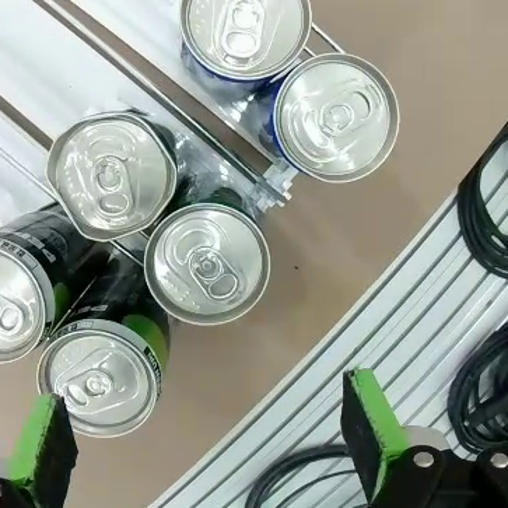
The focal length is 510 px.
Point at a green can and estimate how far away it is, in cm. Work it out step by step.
Pixel: (105, 360)
Endpoints: (69, 320), (161, 388)
Span in pixels = sqrt((161 - 69)^2 + (388 - 320)^2) = 114 px
Physical span: about 4.9 cm
Distance from the camera = focal length * physical span / span in pixels = 510 * 4.9 / 114 = 21.9 cm
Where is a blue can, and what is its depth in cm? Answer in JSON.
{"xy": [245, 17], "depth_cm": 18.2}
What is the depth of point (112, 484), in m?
0.391
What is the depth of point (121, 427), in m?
0.213
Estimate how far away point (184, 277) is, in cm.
20.5
